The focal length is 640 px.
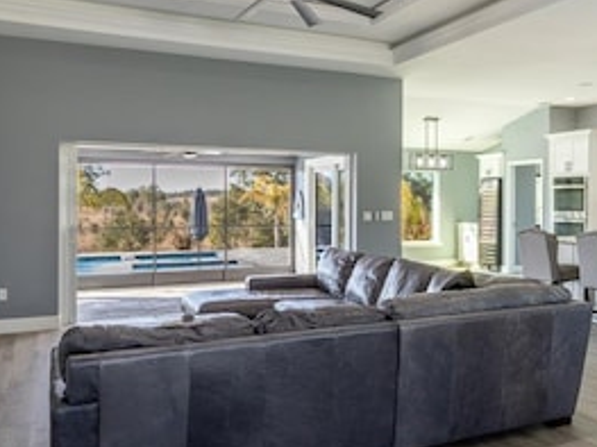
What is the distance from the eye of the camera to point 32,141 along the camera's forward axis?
266 inches

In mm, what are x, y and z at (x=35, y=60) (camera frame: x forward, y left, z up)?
(6737, 2568, 1628)

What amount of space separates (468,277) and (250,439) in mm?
1855

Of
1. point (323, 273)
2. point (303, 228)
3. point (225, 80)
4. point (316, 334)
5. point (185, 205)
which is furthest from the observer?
point (185, 205)

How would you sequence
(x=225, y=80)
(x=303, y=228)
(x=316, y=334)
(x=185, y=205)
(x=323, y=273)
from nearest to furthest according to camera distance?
1. (x=316, y=334)
2. (x=323, y=273)
3. (x=225, y=80)
4. (x=303, y=228)
5. (x=185, y=205)

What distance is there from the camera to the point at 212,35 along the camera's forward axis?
6.70 m

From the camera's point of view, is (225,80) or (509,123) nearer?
(225,80)

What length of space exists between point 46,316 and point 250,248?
5.42 metres

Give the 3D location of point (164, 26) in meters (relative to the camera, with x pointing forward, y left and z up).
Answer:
(6.55, 1.29, 1.96)

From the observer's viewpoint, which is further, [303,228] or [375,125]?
[303,228]

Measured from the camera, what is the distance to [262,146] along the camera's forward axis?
7573 mm

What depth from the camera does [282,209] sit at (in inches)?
476

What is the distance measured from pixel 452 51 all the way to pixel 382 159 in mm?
1897

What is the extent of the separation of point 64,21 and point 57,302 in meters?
2.77

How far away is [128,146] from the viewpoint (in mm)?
7086

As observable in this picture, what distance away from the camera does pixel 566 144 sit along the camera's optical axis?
30.5 ft

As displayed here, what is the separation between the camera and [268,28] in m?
6.88

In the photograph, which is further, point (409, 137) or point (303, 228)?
point (409, 137)

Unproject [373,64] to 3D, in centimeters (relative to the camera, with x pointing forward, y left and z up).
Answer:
(737, -90, 184)

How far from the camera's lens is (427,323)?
3145mm

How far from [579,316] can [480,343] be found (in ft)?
2.42

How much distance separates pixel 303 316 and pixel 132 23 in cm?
445

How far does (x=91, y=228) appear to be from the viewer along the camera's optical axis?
1126 centimetres
